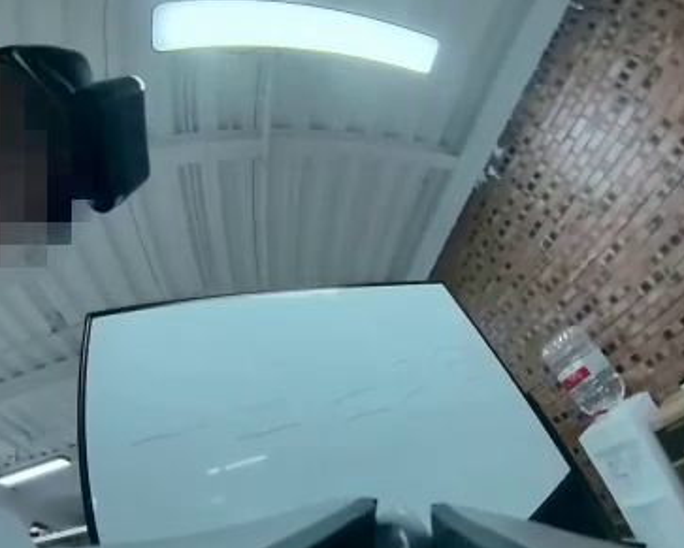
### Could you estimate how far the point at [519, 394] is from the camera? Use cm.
77.3 cm

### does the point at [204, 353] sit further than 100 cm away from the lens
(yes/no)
no

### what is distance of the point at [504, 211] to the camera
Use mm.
1660 mm

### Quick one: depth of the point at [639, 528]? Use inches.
18.0 in

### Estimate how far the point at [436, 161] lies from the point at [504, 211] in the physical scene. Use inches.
24.7 in

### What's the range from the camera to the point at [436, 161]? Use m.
1.986 m

